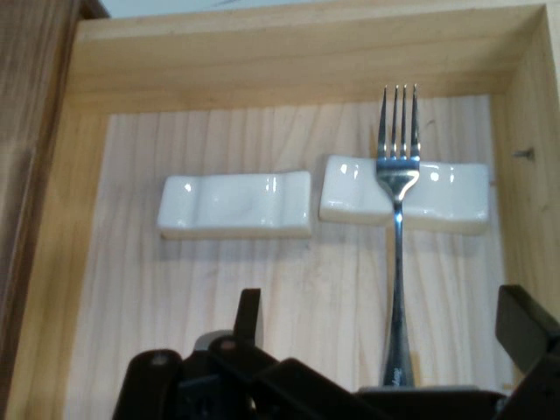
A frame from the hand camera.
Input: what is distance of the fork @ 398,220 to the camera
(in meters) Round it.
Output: It's about 0.34 m away.
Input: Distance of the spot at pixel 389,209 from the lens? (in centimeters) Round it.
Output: 34 cm from the camera.
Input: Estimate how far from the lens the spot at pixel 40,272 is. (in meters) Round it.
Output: The depth is 0.36 m.
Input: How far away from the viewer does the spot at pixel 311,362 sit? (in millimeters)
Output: Close to 336 mm.
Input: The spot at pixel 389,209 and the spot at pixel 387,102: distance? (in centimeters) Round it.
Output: Just about 9 cm.
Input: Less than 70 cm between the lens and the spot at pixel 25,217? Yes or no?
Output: yes
